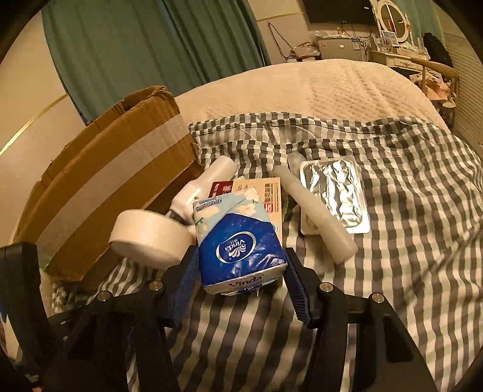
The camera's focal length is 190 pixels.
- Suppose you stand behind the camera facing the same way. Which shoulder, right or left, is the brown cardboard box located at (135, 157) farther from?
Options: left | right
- right
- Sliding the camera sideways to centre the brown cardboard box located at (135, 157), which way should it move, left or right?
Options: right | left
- left
